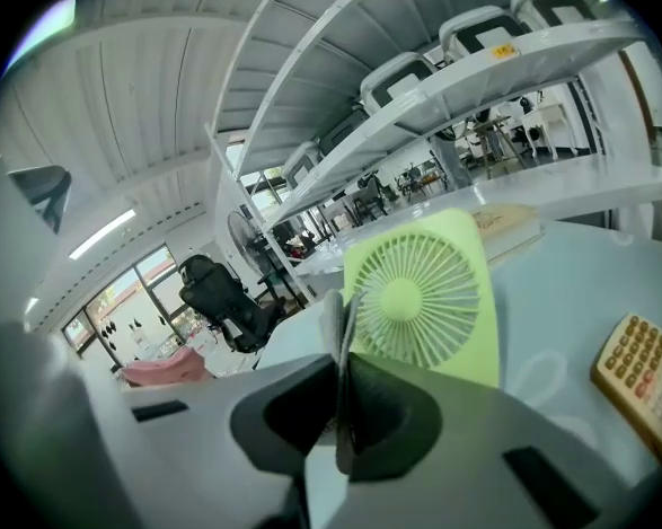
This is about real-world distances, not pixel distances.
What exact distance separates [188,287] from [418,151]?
213.06 inches

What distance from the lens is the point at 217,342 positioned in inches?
112.72

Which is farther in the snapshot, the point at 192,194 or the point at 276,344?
the point at 192,194

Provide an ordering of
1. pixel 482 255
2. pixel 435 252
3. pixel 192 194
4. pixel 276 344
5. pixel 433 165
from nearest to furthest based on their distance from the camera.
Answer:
pixel 482 255 < pixel 435 252 < pixel 276 344 < pixel 192 194 < pixel 433 165

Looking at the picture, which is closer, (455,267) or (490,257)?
(455,267)

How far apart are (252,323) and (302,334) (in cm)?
105.6

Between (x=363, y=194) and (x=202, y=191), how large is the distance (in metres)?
3.431

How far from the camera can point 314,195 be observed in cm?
104.2

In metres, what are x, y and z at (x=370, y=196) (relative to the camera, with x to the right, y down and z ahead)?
(0.631, -1.098, 2.594)

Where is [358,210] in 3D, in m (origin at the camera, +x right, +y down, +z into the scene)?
(0.421, -0.853, 2.574)

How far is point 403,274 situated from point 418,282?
1.5cm

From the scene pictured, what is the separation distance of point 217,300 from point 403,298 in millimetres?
1301

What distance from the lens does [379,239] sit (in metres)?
0.158

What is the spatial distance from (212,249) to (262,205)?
6.190 ft

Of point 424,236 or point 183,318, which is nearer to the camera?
point 424,236

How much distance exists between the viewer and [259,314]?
1230 mm

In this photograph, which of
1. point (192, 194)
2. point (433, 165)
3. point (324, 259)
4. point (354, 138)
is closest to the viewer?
point (354, 138)

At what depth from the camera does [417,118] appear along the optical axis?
1.742 feet

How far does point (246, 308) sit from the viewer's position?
1.190 metres

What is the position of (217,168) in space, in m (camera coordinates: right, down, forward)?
(-1.955, -1.643, 2.396)

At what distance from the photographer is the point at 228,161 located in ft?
3.330

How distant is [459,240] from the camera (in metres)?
0.104

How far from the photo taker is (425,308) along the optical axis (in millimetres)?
114
